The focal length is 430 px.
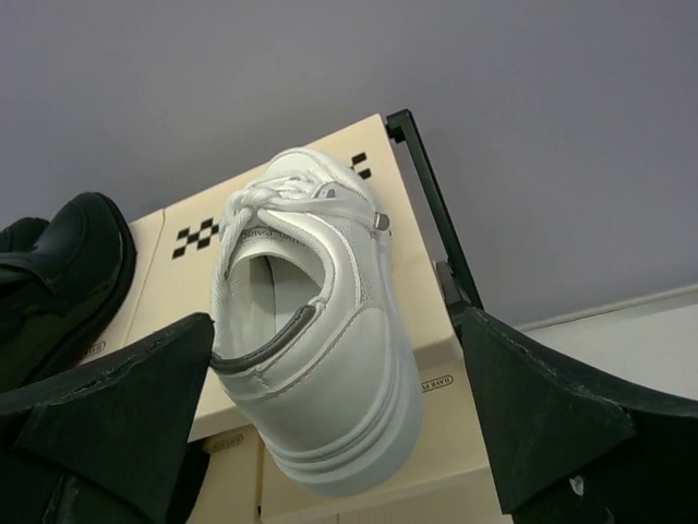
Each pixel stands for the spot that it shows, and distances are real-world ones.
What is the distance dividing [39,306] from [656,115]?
56.3 cm

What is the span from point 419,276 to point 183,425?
0.153m

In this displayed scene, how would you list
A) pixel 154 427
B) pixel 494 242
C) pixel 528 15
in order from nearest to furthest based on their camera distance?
pixel 154 427 < pixel 528 15 < pixel 494 242

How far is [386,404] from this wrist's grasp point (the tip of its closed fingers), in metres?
0.036

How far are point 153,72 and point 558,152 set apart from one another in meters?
0.414

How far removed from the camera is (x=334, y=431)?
0.484 feet

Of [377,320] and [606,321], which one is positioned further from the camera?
[606,321]

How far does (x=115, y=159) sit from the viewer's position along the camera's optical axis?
46.1 cm

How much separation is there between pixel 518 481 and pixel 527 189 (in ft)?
1.462

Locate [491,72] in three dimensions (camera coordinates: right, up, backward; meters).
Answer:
(0.131, 0.180, -0.399)

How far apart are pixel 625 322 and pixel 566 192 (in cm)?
25.7

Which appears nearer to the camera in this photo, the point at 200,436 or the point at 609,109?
the point at 200,436

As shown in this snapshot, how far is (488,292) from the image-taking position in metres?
0.617

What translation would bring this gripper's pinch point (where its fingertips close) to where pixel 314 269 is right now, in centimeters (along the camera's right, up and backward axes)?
(-1.0, 1.8, -3.4)

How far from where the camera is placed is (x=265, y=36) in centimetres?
37.6

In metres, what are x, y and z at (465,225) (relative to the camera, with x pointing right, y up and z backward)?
(0.140, 0.049, -0.530)

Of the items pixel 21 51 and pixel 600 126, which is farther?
pixel 600 126

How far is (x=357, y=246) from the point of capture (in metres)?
0.184

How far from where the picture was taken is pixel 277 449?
156mm

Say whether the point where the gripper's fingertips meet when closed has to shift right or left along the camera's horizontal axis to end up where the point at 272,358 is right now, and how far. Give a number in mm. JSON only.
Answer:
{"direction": "left", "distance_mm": 20}

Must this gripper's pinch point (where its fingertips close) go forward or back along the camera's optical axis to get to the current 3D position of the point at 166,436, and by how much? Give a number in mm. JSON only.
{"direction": "back", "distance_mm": 38}

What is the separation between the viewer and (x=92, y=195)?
0.417m

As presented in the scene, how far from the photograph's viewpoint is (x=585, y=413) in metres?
0.071

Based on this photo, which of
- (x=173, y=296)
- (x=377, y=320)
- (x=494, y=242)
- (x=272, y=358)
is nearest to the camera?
(x=272, y=358)

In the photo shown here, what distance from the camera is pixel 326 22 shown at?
0.369m

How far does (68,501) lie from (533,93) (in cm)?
45.6

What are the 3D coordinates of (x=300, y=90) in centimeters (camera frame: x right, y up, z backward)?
(-4.8, 16.6, -40.9)
